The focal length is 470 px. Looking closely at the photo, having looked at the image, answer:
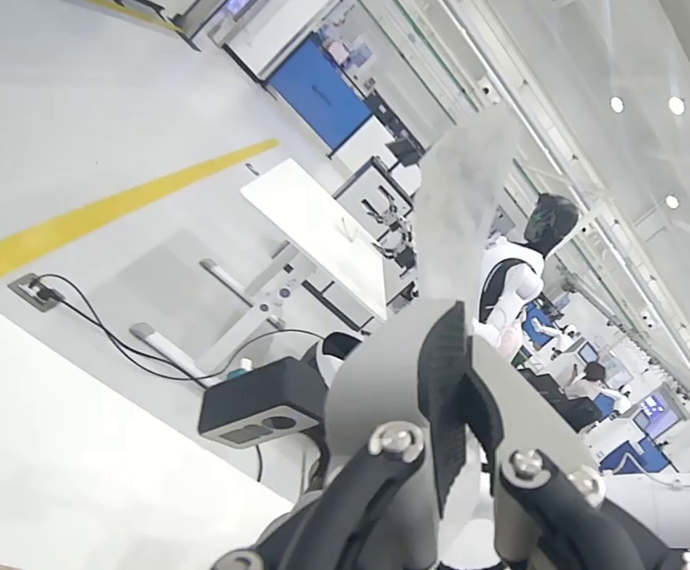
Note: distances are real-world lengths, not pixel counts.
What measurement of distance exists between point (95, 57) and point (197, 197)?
3.736ft

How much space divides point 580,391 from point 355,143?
13.614ft

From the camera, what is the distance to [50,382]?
58.1cm

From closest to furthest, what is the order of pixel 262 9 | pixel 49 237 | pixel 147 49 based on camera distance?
pixel 49 237, pixel 147 49, pixel 262 9

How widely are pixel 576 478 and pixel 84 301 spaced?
1736 mm

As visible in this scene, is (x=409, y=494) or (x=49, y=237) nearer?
(x=409, y=494)

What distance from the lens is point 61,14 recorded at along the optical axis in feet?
11.084

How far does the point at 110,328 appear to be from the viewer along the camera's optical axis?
173.1cm

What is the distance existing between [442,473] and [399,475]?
0.031m

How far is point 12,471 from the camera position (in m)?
0.477

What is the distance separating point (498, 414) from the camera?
0.317 feet

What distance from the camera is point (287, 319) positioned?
2.715 m

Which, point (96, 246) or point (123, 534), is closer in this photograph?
point (123, 534)

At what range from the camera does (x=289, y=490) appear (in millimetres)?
1658

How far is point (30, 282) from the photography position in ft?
5.376

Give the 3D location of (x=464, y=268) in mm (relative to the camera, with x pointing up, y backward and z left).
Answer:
(5, -123, -31)

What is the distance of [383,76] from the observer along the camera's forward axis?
21.132 ft

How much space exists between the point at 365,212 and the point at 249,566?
111.34 inches

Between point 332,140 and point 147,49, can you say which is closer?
point 147,49

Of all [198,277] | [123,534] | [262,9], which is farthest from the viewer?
[262,9]

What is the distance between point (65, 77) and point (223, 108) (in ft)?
6.314

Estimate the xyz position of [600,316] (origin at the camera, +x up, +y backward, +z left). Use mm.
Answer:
(-371, -5600, -3300)

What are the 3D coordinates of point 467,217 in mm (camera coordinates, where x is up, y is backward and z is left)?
(18, -124, -32)
